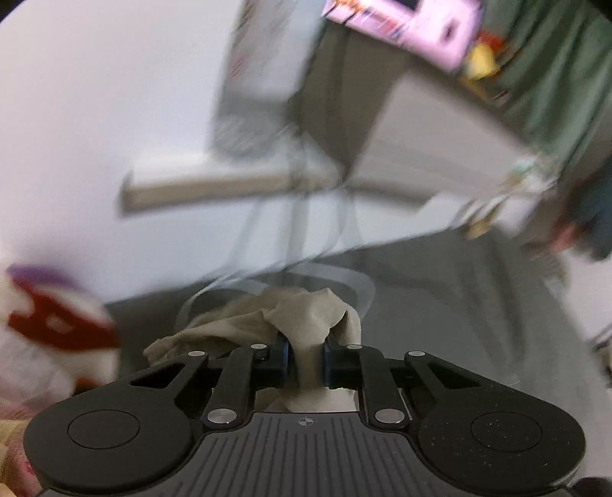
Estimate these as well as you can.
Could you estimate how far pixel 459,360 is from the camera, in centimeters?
I'd say 30.1 centimeters.

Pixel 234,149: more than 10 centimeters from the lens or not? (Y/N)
Y.

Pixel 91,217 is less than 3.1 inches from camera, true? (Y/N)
N.

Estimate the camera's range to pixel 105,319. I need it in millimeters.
Approximately 219 millimeters.

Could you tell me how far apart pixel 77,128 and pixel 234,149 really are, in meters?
Somewhere around 0.133 meters.

